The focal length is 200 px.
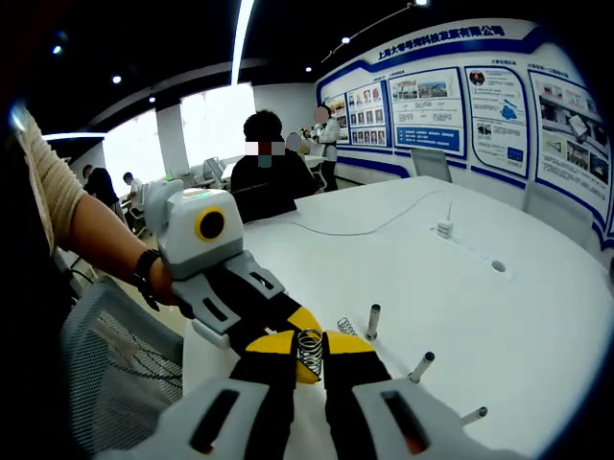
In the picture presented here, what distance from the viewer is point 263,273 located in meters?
0.18

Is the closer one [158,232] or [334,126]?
[158,232]

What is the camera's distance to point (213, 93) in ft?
10.87

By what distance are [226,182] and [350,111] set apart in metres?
2.67

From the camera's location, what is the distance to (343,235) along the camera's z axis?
495 millimetres

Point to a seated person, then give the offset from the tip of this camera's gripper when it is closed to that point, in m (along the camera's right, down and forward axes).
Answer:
(264, 163), offset (-0.221, -0.407, 0.761)

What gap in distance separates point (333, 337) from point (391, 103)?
10.200 ft

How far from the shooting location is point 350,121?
3.30 metres

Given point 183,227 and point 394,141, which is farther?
point 394,141

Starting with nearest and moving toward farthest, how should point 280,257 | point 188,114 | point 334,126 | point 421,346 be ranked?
point 421,346, point 280,257, point 334,126, point 188,114

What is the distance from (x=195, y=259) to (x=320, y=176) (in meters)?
2.43

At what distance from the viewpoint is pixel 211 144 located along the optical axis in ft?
12.47

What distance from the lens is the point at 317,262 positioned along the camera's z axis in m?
0.41

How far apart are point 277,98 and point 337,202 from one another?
180.62 inches

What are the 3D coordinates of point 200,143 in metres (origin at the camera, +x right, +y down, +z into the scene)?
(-2.455, -2.103, 3.691)

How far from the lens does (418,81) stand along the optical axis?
165.3 centimetres

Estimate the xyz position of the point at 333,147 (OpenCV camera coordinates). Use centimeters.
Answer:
(29.4, -116.8, 242.9)

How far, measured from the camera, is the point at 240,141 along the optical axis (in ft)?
13.23

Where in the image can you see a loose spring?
(342,329)
